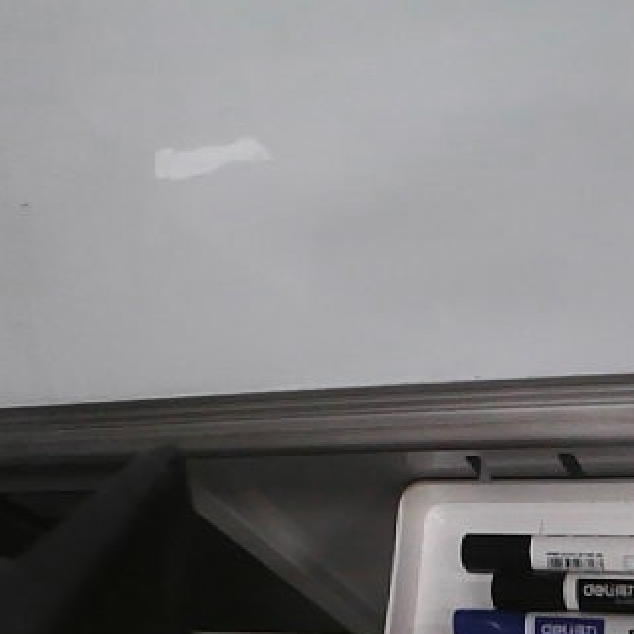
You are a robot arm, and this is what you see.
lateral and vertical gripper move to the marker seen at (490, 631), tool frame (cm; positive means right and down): 2.0, 21.3
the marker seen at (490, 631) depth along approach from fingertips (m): 0.215
